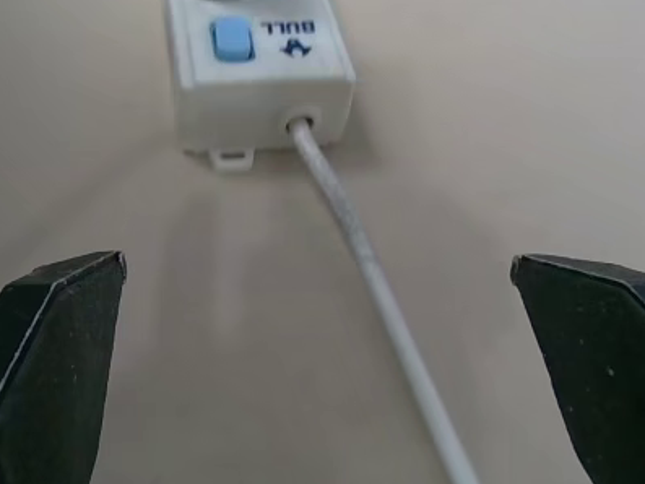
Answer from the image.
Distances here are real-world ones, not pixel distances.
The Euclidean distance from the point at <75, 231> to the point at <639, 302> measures 170 mm.
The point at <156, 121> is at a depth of 233 mm.
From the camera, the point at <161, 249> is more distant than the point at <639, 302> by 126 mm.
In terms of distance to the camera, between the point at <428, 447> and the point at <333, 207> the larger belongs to the point at <333, 207>.
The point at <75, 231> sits 201 mm from the camera.
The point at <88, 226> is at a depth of 203 mm.
